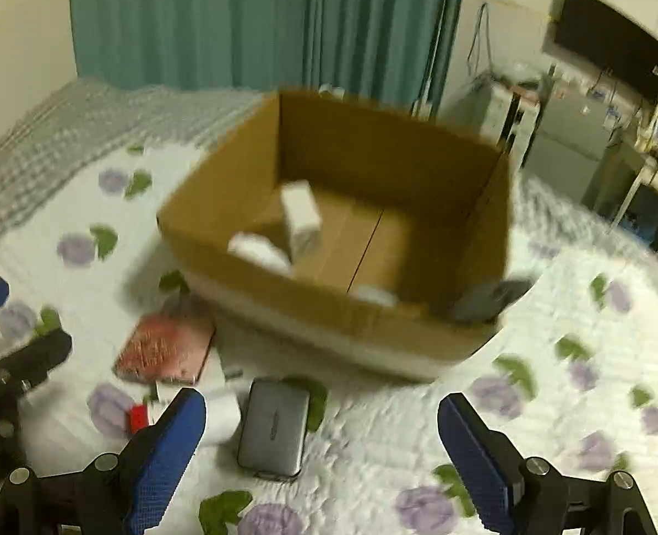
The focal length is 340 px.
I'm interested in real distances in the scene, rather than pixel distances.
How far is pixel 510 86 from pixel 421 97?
667mm

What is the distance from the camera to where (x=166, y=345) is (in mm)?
230

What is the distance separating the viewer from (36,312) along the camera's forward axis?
0.696 ft

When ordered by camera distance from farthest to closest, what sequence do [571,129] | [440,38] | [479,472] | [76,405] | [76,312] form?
[440,38] > [571,129] > [76,312] > [76,405] > [479,472]

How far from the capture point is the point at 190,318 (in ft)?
0.867

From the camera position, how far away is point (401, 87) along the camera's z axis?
193.1cm

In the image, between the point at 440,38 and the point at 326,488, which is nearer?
the point at 326,488

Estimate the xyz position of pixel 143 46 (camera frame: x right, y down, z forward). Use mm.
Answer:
(-659, -829, 910)

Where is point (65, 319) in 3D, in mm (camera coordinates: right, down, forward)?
(-225, 38, 223)

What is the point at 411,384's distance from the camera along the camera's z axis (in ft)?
0.798

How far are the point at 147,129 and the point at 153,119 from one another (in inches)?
1.44

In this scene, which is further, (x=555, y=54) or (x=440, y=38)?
(x=440, y=38)

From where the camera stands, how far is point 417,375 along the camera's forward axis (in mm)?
228

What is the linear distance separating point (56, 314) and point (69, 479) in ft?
0.782

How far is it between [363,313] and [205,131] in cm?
38.3

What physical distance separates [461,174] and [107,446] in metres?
0.362

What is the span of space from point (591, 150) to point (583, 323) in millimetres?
1620

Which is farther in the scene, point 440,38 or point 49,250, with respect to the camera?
point 440,38

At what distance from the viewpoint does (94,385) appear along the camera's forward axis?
20.0 cm

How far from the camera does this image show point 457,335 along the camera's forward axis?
0.166 metres

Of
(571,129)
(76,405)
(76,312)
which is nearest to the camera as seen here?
(76,405)

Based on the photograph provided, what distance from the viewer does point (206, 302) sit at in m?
0.278

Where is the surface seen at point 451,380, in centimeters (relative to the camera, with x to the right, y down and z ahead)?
(9.8, 8.7, 24.6)
